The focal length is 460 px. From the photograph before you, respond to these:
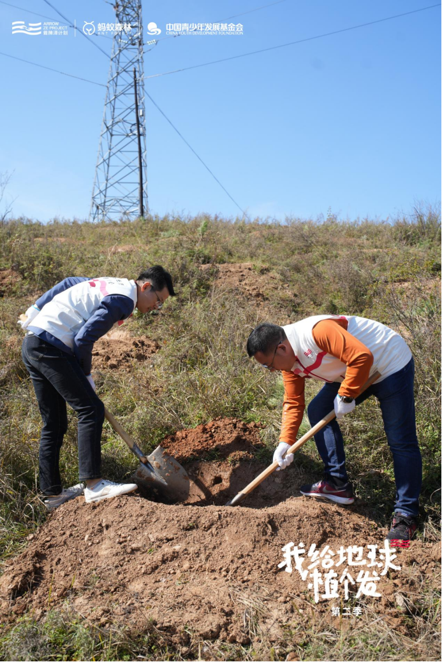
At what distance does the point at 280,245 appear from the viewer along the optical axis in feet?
29.1

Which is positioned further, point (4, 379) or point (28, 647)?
point (4, 379)

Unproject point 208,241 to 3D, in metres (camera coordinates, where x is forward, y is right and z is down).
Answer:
(8.27, -0.23, -1.61)

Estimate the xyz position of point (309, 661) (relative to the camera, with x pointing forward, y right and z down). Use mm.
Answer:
(2236, 430, 1616)

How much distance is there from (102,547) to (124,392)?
207cm

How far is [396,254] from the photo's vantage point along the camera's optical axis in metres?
7.90

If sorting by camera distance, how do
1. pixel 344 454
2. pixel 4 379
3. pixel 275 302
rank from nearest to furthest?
pixel 344 454 → pixel 4 379 → pixel 275 302

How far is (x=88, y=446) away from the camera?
10.8 feet

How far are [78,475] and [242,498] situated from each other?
4.45ft

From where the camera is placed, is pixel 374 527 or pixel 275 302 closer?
pixel 374 527

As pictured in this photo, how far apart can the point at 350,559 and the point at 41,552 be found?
6.57ft

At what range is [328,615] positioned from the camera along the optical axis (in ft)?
8.24

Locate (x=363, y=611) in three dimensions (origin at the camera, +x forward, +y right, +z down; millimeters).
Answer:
(2541, 789, 1557)

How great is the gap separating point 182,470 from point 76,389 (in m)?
1.24

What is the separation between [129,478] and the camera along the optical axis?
3.87 meters

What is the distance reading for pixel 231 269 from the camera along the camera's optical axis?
25.0 feet

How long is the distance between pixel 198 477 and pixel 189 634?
1.69 m

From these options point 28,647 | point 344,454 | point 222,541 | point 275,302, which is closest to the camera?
point 28,647

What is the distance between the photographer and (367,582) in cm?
272

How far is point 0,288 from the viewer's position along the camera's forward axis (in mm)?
6930

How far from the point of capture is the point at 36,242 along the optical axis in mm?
8195

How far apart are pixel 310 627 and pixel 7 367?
13.7 ft

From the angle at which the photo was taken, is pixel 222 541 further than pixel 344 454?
No
